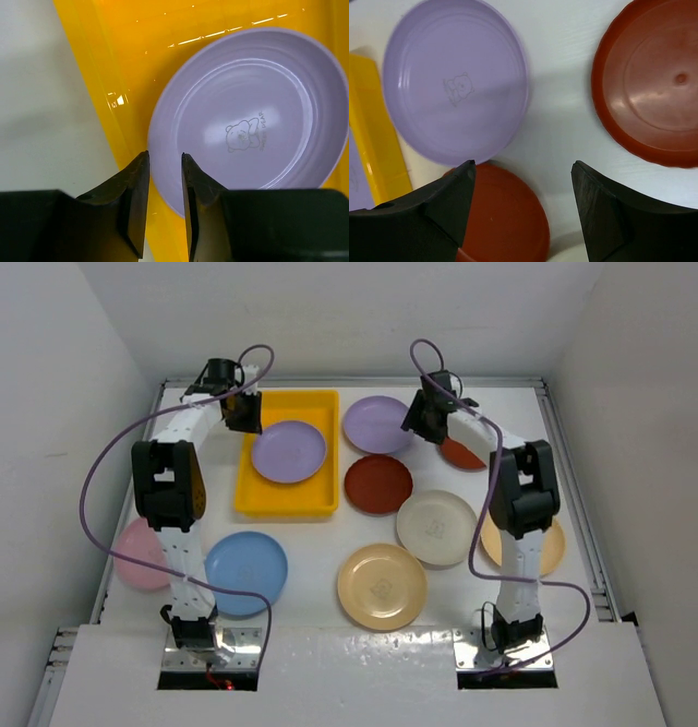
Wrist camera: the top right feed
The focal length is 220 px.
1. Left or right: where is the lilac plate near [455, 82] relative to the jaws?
Left.
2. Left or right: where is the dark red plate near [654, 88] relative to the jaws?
Right.
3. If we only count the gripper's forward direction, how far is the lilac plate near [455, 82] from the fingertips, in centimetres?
About 15.0 cm.
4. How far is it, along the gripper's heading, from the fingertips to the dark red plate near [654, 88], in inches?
About 3.7 in.
